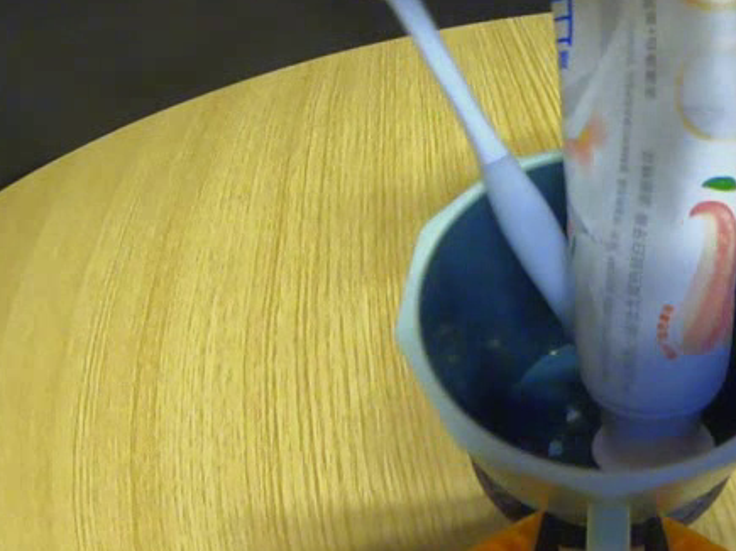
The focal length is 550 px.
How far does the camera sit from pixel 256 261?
0.281 m

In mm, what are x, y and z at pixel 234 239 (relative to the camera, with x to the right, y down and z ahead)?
(-77, -23, 298)

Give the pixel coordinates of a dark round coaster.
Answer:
(496, 492)

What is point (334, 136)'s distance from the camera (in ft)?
1.059

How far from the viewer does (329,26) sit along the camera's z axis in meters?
0.360

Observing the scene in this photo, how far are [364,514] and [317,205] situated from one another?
0.175 metres

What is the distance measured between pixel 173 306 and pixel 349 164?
0.130 m

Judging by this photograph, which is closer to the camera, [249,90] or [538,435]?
[538,435]

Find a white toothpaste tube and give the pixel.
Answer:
(645,68)

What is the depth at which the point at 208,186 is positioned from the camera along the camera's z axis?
1.108 feet

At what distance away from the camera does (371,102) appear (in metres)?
0.333

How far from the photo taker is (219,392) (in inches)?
9.52

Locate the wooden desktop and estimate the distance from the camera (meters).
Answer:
(163, 389), 0.256 meters

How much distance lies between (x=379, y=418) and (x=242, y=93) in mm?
307

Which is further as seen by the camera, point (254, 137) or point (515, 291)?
point (254, 137)

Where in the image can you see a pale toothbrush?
(442,60)

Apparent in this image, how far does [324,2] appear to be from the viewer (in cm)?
33.8

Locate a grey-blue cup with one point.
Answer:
[467,355]

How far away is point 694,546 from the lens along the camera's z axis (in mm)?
92

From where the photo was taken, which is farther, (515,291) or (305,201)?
(305,201)

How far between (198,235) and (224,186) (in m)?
0.040

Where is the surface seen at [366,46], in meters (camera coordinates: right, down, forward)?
(-0.017, -0.191, 0.378)
